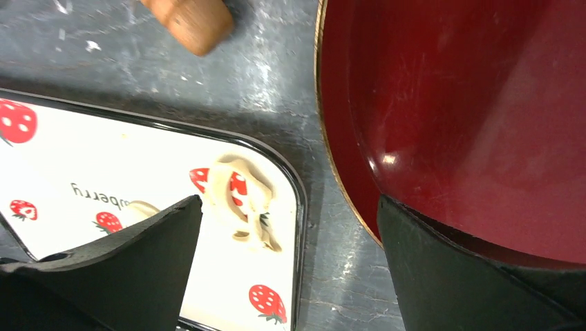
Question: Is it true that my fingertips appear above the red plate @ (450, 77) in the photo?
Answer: no

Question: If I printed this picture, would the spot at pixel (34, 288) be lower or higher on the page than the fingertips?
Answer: lower

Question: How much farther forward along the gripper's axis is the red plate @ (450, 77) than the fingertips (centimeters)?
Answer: 3.4 cm

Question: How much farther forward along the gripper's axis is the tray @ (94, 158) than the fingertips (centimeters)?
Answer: 7.9 cm

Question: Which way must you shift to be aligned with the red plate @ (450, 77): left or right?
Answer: right

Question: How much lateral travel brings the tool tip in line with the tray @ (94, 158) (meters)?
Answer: left by 0.163 m

